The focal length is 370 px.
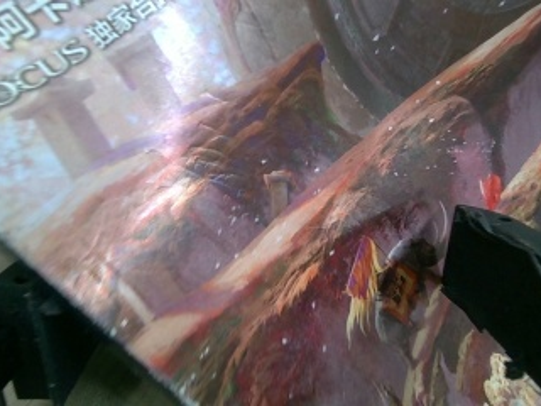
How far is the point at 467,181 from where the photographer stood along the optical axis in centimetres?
11.3

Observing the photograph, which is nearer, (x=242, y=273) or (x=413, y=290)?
(x=242, y=273)

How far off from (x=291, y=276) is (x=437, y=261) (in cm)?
4.3

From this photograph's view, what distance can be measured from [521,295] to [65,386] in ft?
0.291

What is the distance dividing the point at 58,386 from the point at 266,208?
50 millimetres

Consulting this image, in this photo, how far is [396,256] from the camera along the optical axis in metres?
0.091

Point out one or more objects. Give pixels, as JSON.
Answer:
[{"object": "cover", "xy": [237, 170]}]

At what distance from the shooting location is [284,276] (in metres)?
0.076

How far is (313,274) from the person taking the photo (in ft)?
0.261

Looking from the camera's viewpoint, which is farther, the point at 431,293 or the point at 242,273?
the point at 431,293

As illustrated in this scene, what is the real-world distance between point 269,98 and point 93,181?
0.049 metres

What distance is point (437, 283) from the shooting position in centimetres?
9.5

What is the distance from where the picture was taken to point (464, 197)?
0.358 feet

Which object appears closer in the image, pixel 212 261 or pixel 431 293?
pixel 212 261

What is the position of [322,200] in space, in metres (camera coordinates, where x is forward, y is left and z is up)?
(0.083, -0.011, 0.001)

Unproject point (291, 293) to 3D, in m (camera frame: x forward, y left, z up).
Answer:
(0.076, -0.004, -0.019)

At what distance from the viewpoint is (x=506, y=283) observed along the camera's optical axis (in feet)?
0.253

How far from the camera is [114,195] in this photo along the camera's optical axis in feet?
0.213
